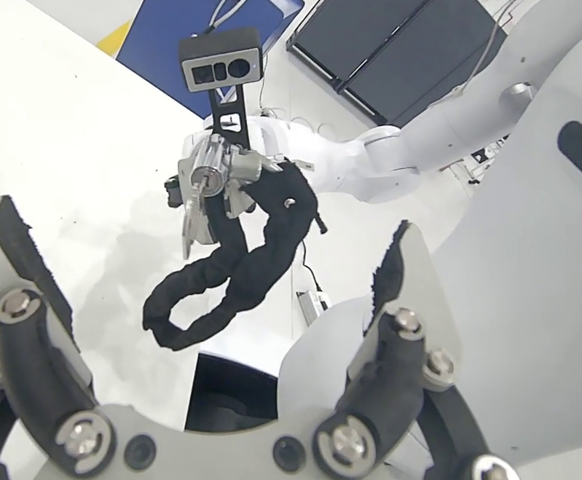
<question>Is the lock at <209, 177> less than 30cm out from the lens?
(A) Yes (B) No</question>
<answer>(A)</answer>
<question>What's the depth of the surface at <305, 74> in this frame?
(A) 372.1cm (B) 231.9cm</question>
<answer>(A)</answer>
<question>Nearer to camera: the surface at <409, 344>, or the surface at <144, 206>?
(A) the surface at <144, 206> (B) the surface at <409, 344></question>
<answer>(B)</answer>
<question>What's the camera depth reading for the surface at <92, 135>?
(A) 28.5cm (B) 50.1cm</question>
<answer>(B)</answer>
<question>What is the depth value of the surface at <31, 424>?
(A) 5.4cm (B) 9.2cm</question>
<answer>(A)</answer>
